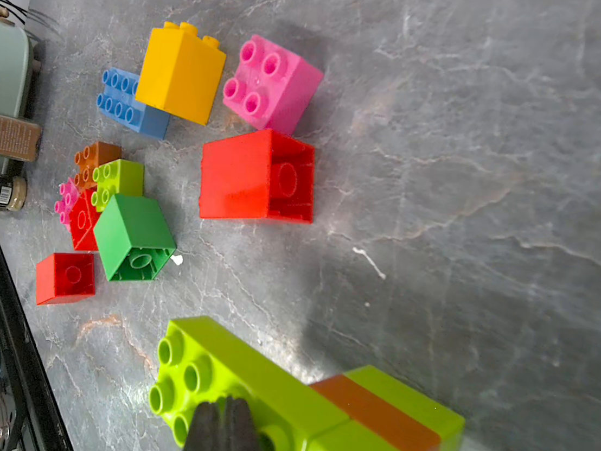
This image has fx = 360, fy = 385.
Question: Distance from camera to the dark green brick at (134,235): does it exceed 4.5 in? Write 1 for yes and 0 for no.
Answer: 1

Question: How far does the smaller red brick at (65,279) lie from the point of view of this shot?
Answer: Close to 24.8 cm.

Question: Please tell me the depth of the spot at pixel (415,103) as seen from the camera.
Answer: About 14.1 cm from the camera.

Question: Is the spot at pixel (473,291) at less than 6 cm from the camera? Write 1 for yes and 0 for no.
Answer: 0

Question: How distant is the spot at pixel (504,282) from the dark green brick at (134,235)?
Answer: Around 16.5 cm.

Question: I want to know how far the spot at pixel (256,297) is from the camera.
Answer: About 17.4 cm.

